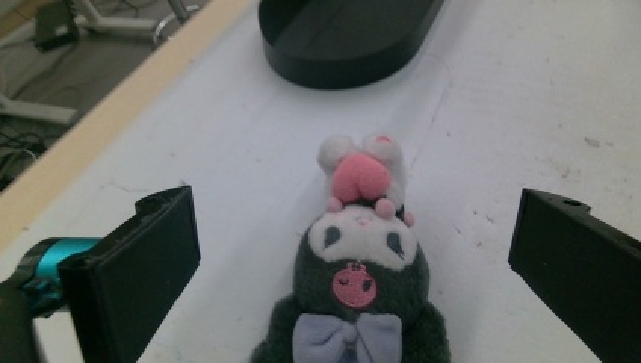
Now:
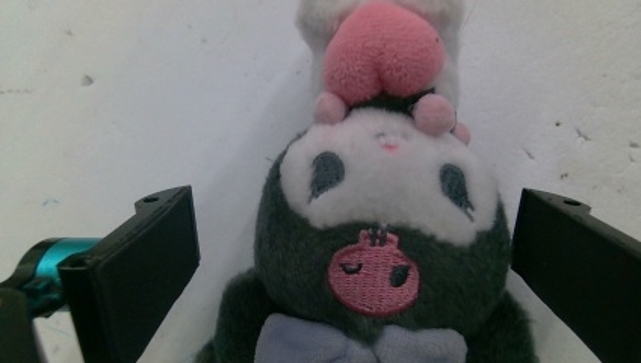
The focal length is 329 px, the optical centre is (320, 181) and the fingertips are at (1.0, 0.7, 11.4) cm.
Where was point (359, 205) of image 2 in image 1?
[347, 250]
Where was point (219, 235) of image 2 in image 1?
[266, 280]
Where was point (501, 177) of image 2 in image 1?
[440, 245]
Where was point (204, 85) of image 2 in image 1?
[257, 187]
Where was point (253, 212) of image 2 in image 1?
[289, 264]
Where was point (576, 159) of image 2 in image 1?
[486, 234]
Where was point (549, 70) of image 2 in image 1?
[469, 180]
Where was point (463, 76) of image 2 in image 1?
[417, 184]
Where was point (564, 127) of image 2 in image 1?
[479, 215]
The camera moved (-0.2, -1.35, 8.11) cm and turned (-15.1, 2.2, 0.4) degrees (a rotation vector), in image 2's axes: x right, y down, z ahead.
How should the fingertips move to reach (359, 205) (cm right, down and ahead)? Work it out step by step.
In image 1: (347, 250)
Lens distortion: small
With the camera's turn undone = (347, 250) rotated by (15.1, -2.2, -0.4) degrees = (334, 162)
Disparity in y = 162 − 205 = -43 px
Pixels from centre = 162 − 181 = -19 px
Depth = (focal length × move down − pixels from centre × move ahead) ÷ disparity = (329 × (-1.35) − (-19) × 8.11) ÷ (-43) = (-444.15 − (-154.09)) ÷ (-43) = -290.06 ÷ (-43) = 6.7 cm
Right of the camera = (x − centre x) × depth ÷ focal length = (359 − 320) × 6.7 ÷ 329 = 0.8 cm
Down from the camera = (y − centre y) × depth ÷ focal length = (205 − 181) × 6.7 ÷ 329 = 0.5 cm
Offset = (right, down, depth) − fingertips = (0.8, 0.5, 6.7) − (1.0, 0.7, 11.4) = (-0.2, -0.2, -4.7) cm
Between the fingers? maybe
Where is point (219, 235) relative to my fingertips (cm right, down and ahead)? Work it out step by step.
In image 1: (266, 280)
Lens distortion: small
With the camera's turn undone = (266, 280) rotated by (15.1, -2.2, -0.4) degrees = (256, 191)
Disparity in y = 191 − 235 = -44 px
Pixels from centre = 191 − 181 = 10 px
Depth = (focal length × move down − pixels from centre × move ahead) ÷ disparity = (329 × (-1.35) − 10 × 8.11) ÷ (-44) = (-444.15 − 81.1) ÷ (-44) = -525.25 ÷ (-44) = 11.9 cm
Right of the camera = (x − centre x) × depth ÷ focal length = (219 − 320) × 11.9 ÷ 329 = -3.7 cm
Down from the camera = (y − centre y) × depth ÷ focal length = (235 − 181) × 11.9 ÷ 329 = 2.0 cm
Offset = (right, down, depth) − fingertips = (-3.7, 2.0, 11.9) − (1.0, 0.7, 11.4) = (-4.7, 1.3, 0.5) cm
Between the fingers? maybe
